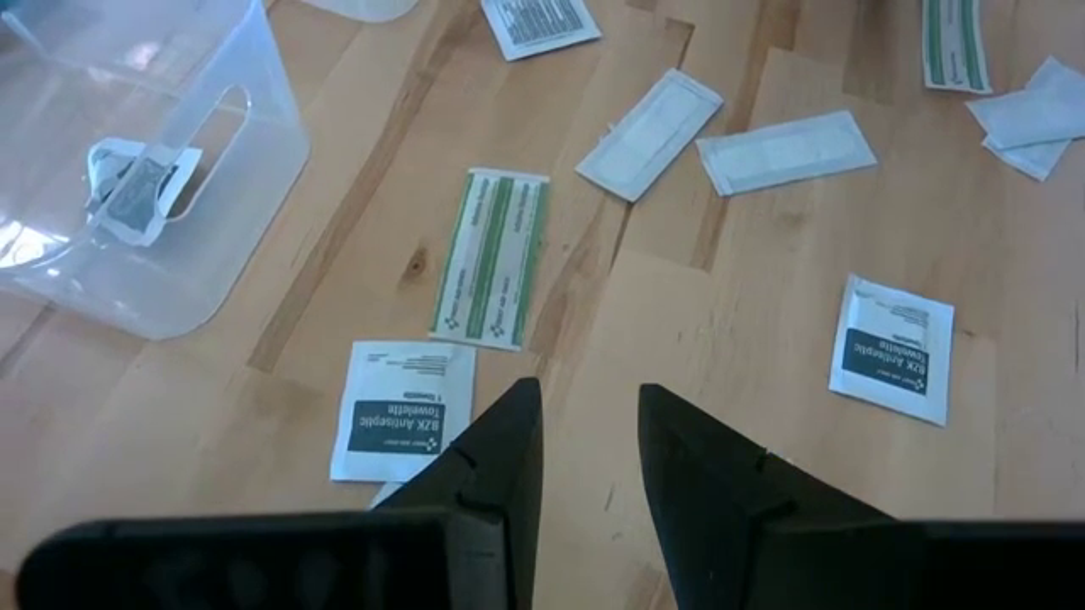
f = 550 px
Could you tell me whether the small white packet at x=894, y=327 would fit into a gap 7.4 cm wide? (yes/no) Yes
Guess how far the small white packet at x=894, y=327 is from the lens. 24.3 cm
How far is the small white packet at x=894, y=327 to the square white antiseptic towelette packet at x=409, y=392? 21.4 cm
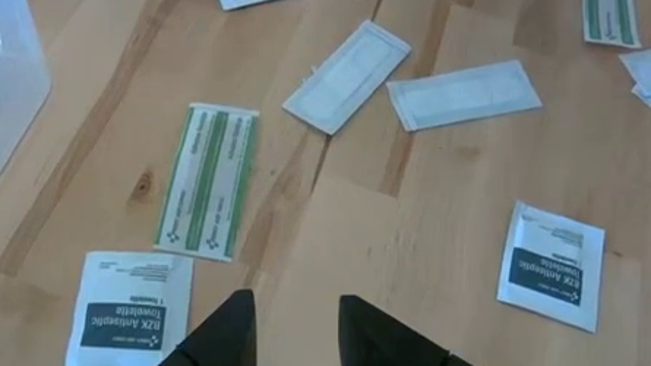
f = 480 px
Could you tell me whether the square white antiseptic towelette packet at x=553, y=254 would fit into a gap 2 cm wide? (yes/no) No
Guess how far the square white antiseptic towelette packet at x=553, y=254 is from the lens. 24.3 cm
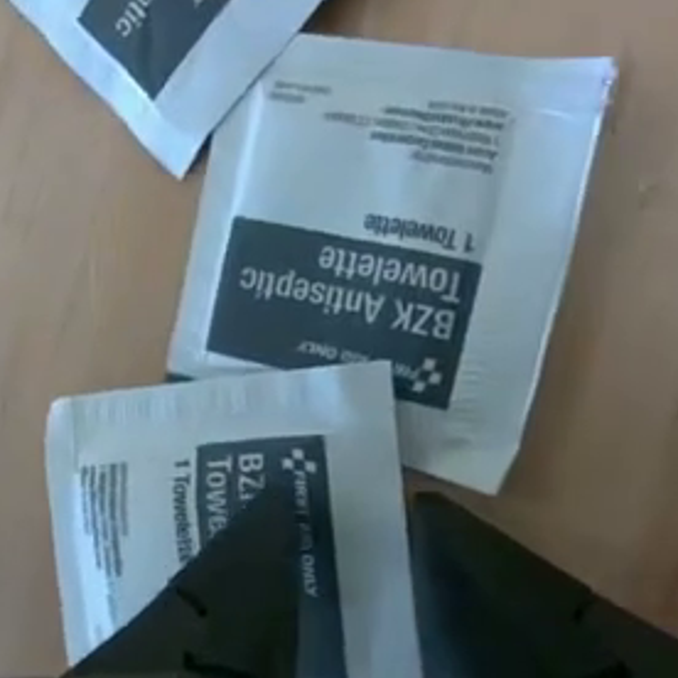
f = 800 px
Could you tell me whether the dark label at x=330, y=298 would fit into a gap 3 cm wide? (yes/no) Yes
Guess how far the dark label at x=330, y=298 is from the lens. 9.9 cm
